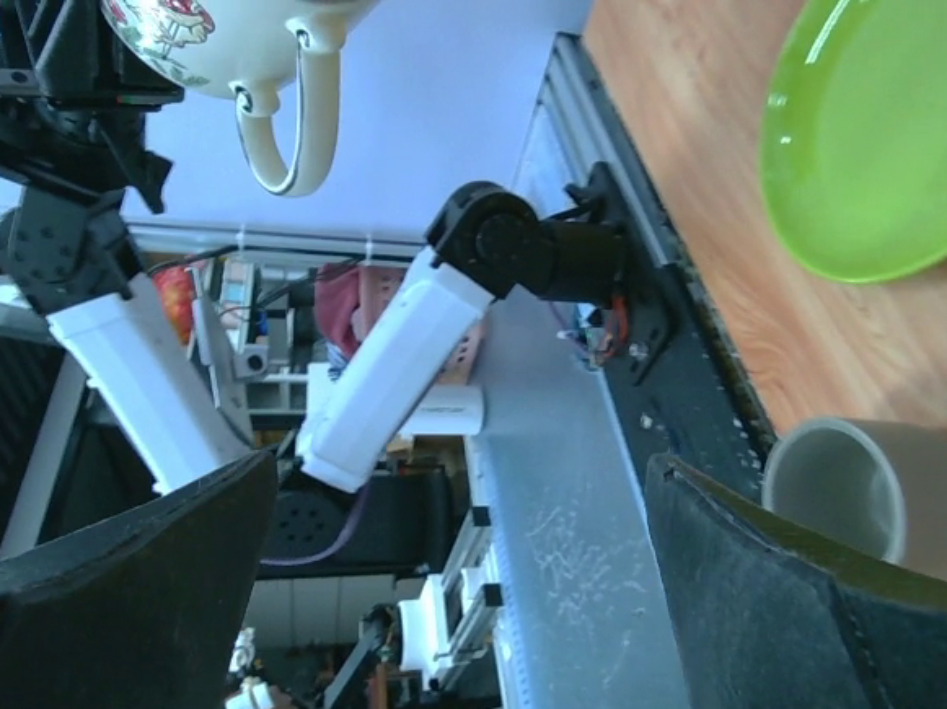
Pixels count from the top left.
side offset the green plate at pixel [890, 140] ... Right: 17.7 centimeters
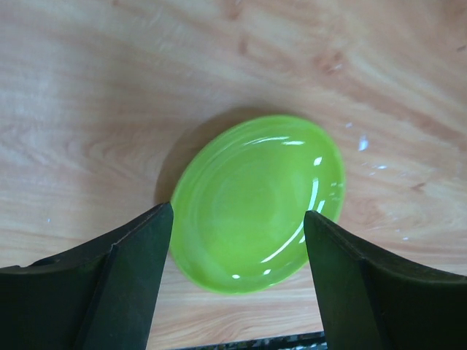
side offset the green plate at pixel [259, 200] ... Right: 1.7 centimeters
